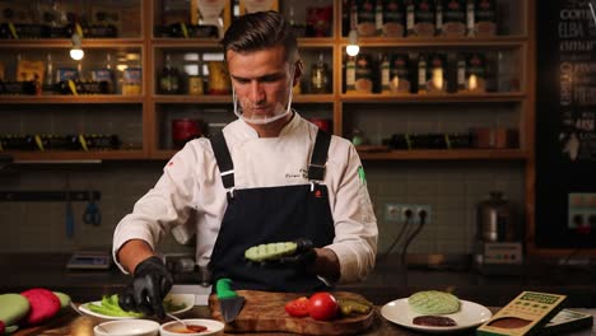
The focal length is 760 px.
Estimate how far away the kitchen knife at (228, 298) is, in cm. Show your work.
Edges: (220, 278), (233, 322)
Real size parallel to the image plane ~ 10.8 cm
Apparent size = sqrt((233 - 220)**2 + (322 - 278)**2) = 46 px
Depth = focal length * real size / apparent size = 760 * 10.8 / 46 = 178.4 cm
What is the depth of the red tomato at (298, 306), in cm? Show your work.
Edges: (285, 306), (308, 306)
Real size parallel to the image plane ~ 5.5 cm
Apparent size = 308 - 285 = 23 px
Depth = focal length * real size / apparent size = 760 * 5.5 / 23 = 181.7 cm
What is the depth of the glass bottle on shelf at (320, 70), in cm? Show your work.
Edges: (321, 52), (321, 93)
Real size parallel to the image plane ~ 23.8 cm
Apparent size = 93 - 52 = 41 px
Depth = focal length * real size / apparent size = 760 * 23.8 / 41 = 441.2 cm
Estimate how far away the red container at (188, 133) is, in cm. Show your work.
Edges: (171, 132), (202, 132)
Real size parallel to the image plane ~ 18.1 cm
Apparent size = 202 - 171 = 31 px
Depth = focal length * real size / apparent size = 760 * 18.1 / 31 = 443.7 cm
